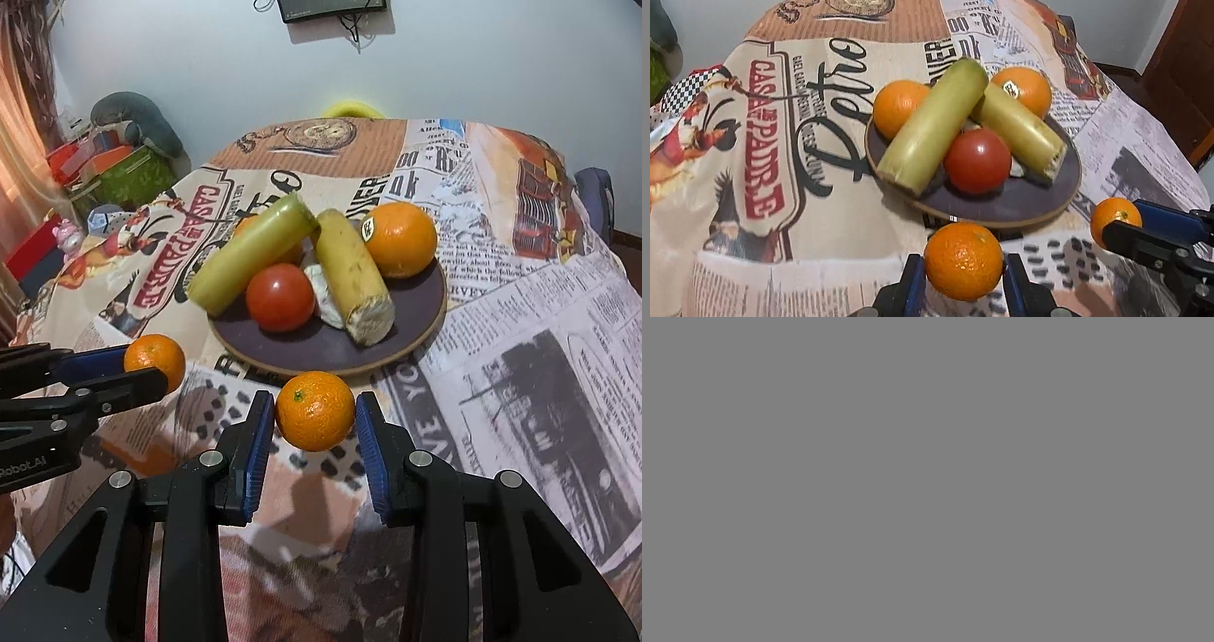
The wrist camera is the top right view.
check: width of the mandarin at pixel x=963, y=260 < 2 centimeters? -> No
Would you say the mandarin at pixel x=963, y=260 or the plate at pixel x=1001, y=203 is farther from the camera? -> The plate
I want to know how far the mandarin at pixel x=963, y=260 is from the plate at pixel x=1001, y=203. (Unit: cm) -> 10.7 centimeters
